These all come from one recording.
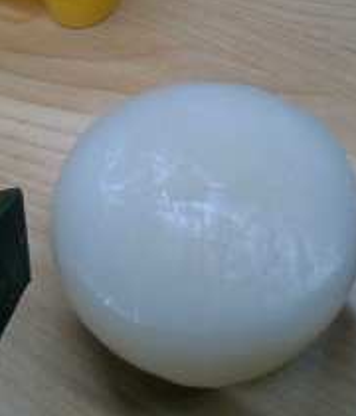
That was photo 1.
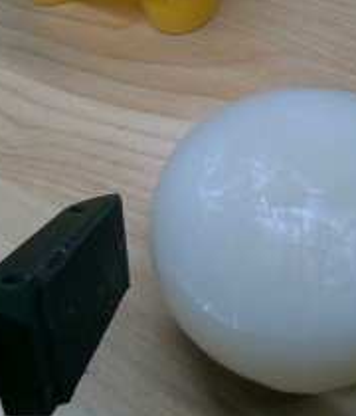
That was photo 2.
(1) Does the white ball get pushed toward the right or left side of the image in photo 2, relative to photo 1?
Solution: Right.
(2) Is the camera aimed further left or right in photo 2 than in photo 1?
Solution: Left.
